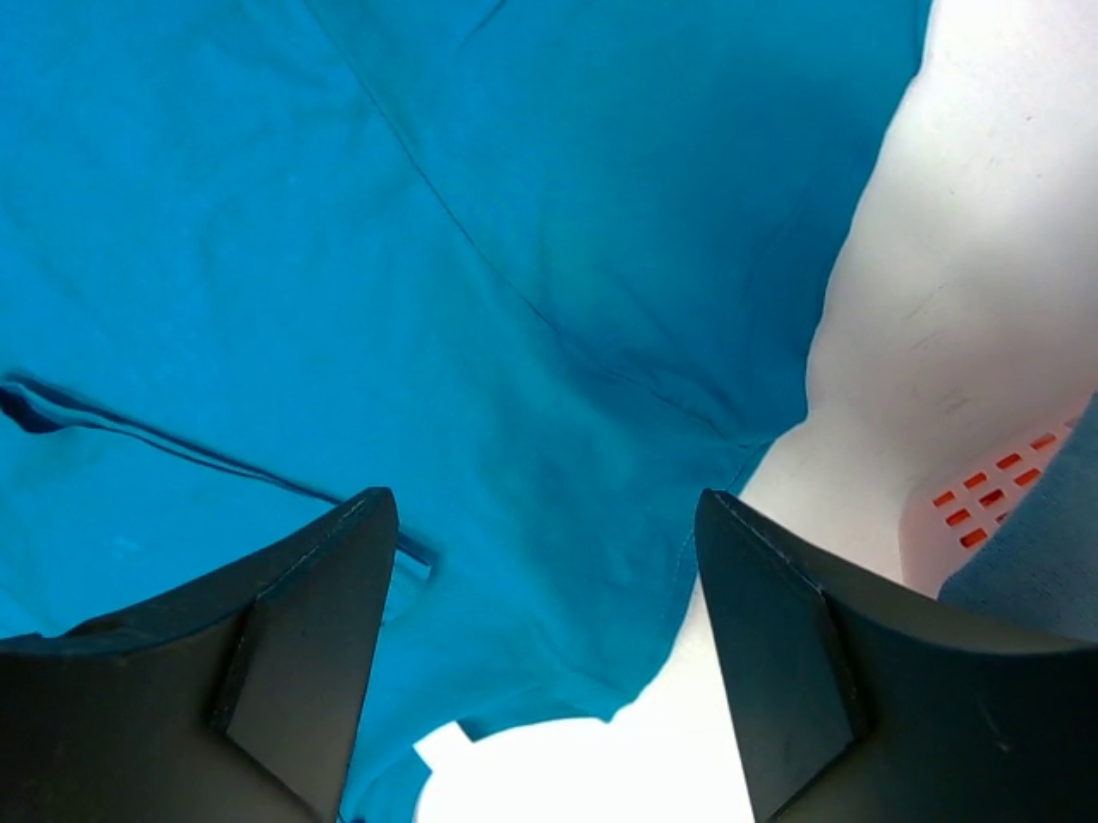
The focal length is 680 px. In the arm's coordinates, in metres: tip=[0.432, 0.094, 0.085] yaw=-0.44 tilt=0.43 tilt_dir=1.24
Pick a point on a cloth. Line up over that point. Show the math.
Cloth: pixel (486, 258)
Spot straight below the gripper: (559, 372)
Offset right in the picture ≈ -0.022 m
Offset up in the picture ≈ 0.037 m
Picture right, in the arm's axes = (cos(yaw), sin(yaw)) = (cos(-0.44), sin(-0.44)) = (0.905, -0.426)
Picture up, in the arm's axes = (-sin(yaw), cos(yaw)) = (0.426, 0.905)
Move = offset right * picture right + offset up * picture up = -0.022 * (0.905, -0.426) + 0.037 * (0.426, 0.905) = (-0.004, 0.043) m
New position = tip + move = (0.432, 0.094) + (-0.004, 0.043) = (0.428, 0.137) m
Length of the move = sqrt((-0.004)^2 + 0.043^2) = 0.043 m
Lined up to begin with (within 0.02 m)? 0.043 >= 0.02, so no
